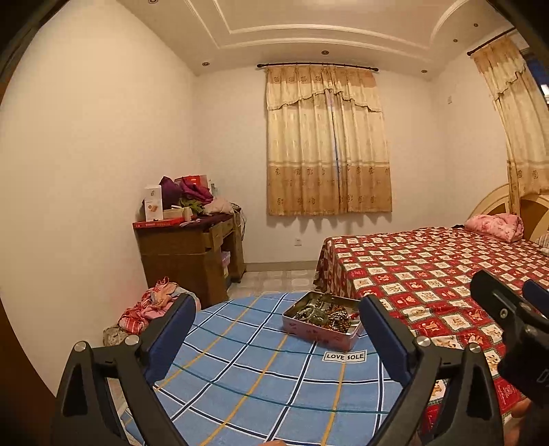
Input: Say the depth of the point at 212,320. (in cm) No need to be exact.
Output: 56 centimeters.
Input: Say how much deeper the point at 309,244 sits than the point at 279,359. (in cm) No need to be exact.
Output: 209 centimeters.
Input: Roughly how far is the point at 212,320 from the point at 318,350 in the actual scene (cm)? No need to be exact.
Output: 31 centimeters.
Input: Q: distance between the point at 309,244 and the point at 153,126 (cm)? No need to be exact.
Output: 211 centimeters.
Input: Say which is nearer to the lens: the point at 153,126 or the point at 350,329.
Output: The point at 350,329.
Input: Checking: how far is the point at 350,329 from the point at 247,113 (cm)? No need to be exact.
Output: 251 centimeters.
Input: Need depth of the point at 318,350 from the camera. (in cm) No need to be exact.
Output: 43 centimeters.
